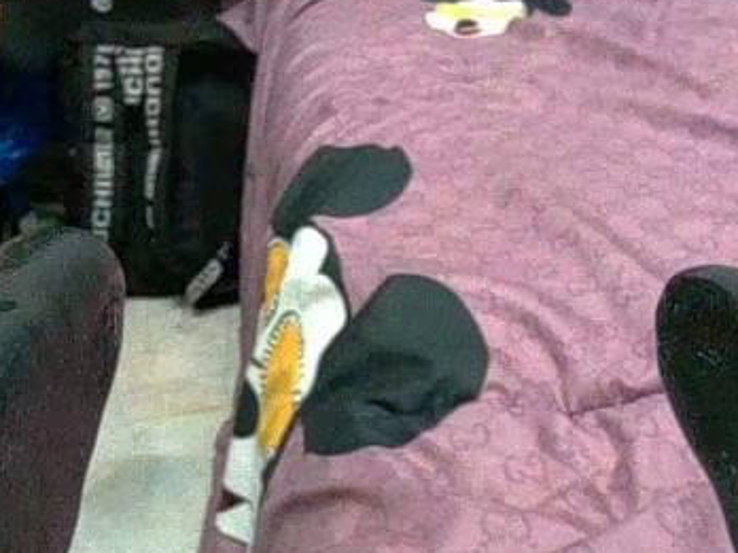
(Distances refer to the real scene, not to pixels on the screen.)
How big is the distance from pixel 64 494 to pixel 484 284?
1.110 feet

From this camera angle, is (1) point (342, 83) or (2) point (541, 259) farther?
(1) point (342, 83)

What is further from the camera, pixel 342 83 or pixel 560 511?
pixel 342 83

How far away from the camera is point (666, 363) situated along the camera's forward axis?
10.5cm

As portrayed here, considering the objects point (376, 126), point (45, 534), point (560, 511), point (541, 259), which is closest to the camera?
point (45, 534)

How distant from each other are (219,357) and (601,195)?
68.8 centimetres

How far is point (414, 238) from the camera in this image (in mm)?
459

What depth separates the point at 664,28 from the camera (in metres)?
0.663

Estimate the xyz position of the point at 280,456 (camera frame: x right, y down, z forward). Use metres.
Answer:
(-0.042, 0.085, 0.409)

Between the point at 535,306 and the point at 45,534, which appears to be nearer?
the point at 45,534

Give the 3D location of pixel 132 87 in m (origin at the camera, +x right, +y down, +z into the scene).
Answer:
(-0.295, -0.235, 1.048)

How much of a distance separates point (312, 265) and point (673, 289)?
14.44 inches

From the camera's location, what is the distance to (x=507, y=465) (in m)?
0.327

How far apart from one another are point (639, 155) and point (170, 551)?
1.969ft

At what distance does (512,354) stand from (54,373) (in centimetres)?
31.2

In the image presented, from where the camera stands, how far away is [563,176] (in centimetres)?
49.5

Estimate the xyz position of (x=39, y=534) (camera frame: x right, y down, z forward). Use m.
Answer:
(-0.030, 0.023, 0.077)

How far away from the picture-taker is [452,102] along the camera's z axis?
596 millimetres

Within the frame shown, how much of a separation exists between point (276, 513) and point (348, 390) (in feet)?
0.202

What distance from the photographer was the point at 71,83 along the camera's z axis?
1072 mm

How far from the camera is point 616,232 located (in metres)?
0.443

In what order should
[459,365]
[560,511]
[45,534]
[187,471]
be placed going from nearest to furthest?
[45,534] → [560,511] → [459,365] → [187,471]

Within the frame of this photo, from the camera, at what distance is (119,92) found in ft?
3.450
